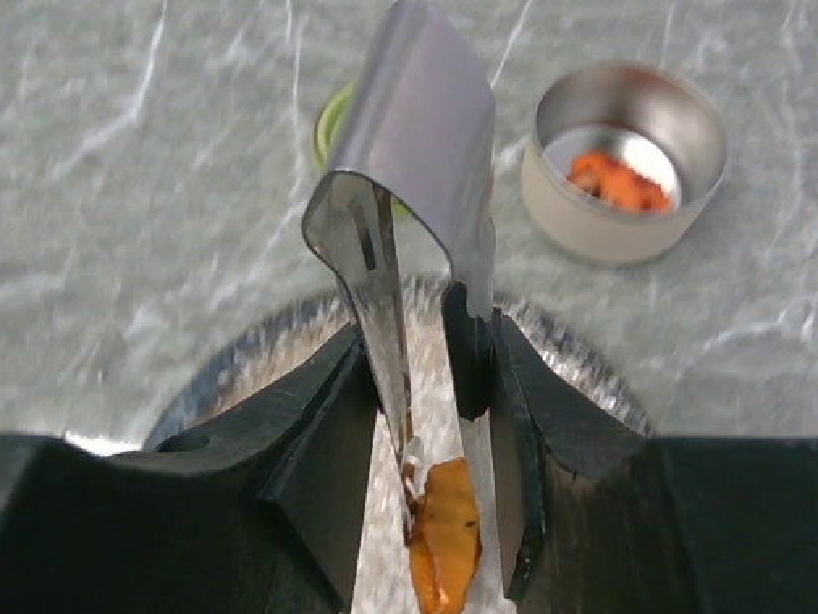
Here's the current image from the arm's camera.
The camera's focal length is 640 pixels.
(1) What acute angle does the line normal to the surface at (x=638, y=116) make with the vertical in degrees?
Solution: 80
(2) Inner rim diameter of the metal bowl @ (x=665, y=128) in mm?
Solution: 109
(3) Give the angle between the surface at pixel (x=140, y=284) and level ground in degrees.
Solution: 0
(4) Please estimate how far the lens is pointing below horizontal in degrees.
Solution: 66
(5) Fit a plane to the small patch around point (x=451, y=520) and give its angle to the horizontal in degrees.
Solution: 6
